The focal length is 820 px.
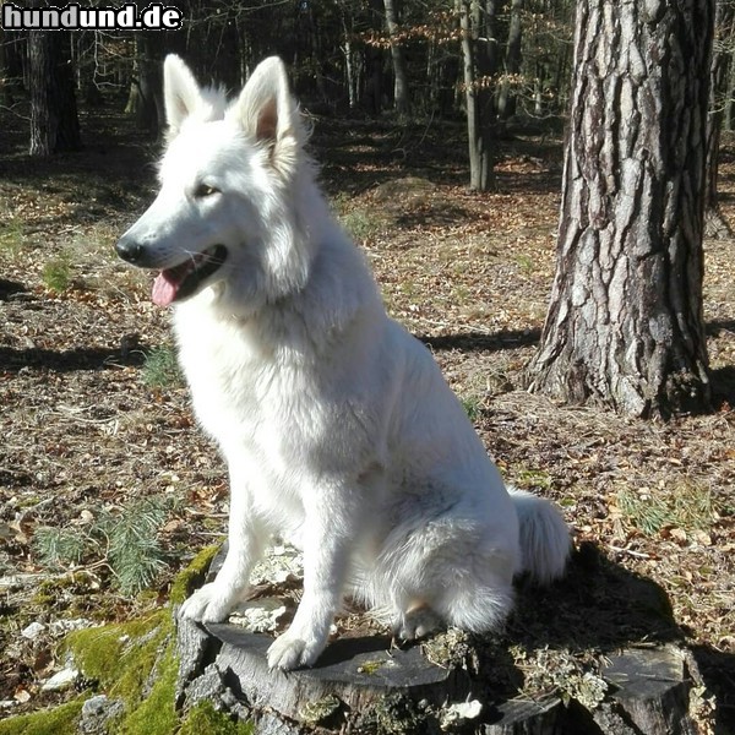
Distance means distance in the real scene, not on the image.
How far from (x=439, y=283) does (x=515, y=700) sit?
7.73 meters

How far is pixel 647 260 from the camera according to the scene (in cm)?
523

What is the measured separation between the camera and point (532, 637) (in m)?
2.89

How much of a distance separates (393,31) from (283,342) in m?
14.8

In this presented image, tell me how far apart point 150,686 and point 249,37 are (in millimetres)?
24347

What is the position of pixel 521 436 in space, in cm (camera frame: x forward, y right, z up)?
(540, 102, -46)

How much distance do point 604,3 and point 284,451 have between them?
3886 mm

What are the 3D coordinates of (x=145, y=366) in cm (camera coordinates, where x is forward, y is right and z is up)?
(657, -179, 0)

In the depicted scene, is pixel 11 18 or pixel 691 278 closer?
pixel 691 278

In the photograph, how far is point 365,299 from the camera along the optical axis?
263 centimetres

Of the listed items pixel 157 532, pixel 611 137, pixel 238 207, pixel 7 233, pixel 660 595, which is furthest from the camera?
pixel 7 233

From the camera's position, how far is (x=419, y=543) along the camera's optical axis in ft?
8.97

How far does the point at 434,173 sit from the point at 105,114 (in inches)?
446

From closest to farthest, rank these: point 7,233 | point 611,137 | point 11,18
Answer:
point 611,137 → point 7,233 → point 11,18

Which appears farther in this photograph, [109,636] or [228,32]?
[228,32]

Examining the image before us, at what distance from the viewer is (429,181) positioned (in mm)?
17047

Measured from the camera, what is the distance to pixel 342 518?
261cm

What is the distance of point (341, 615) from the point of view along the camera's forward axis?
3033 mm

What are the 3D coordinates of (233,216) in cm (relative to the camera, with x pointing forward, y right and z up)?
(248, -41, 46)

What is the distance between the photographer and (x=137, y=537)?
13.6ft

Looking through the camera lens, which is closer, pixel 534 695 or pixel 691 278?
pixel 534 695

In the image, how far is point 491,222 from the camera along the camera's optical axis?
14.3 meters

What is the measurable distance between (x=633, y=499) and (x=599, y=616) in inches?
64.3
